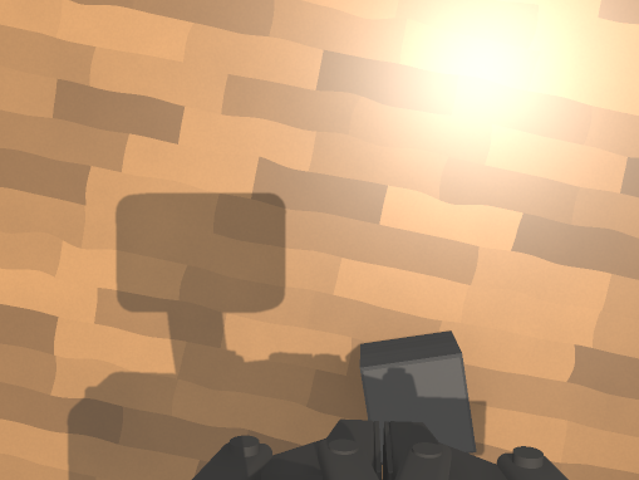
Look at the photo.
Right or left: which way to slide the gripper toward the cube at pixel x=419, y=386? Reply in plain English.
To center on the cube at pixel x=419, y=386, the arm must translate right.
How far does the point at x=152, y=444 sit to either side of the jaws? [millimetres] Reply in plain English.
The sideways correction needed to align the end effector with the point at x=152, y=444 is 69 millimetres left.
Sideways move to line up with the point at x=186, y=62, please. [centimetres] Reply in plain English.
Taken left-right from the claw, the point at x=186, y=62 is located 5.6 centimetres left.
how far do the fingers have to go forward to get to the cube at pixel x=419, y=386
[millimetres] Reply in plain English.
In the gripper's forward direction, the gap from the tips to the cube at pixel x=419, y=386 measures 75 millimetres.
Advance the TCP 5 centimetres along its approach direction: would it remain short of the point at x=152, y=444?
Yes
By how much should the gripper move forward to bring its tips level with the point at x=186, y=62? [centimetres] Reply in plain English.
The fingertips would draw level with the point at x=186, y=62 after a forward move of 10.7 centimetres.
